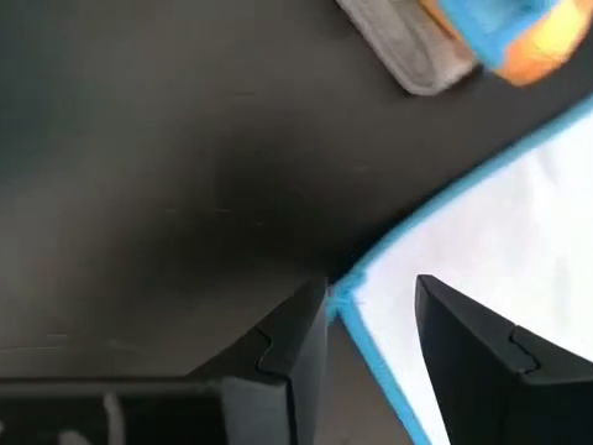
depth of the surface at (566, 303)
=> ~0.161 meters
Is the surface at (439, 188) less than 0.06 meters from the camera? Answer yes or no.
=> no
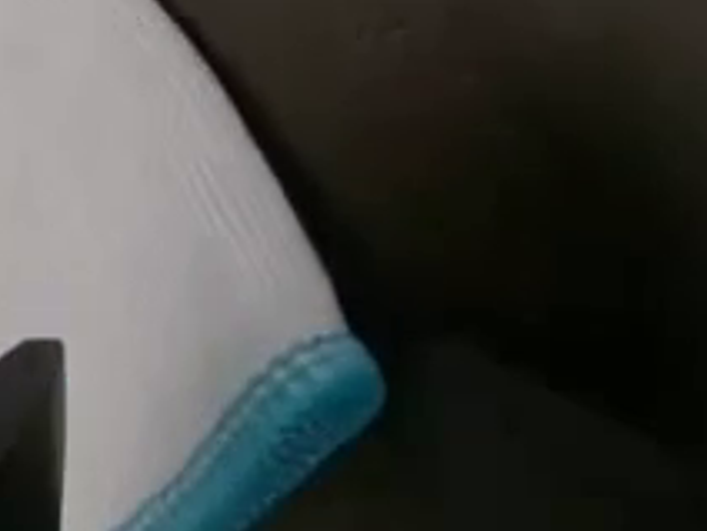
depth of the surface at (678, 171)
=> ~0.122 meters
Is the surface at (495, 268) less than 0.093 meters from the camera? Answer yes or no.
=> no
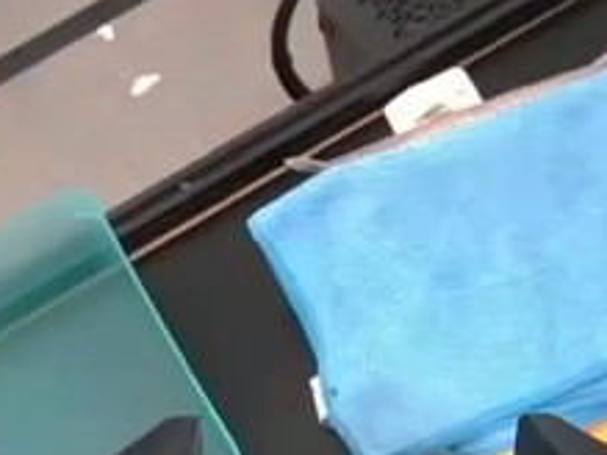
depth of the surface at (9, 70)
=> ~1.836 meters
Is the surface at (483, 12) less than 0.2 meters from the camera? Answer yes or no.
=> no
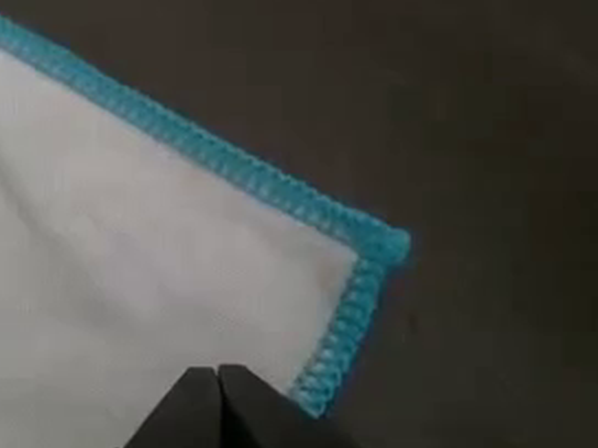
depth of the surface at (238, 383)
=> ~0.096 meters
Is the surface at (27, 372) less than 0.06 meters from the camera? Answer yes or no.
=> no
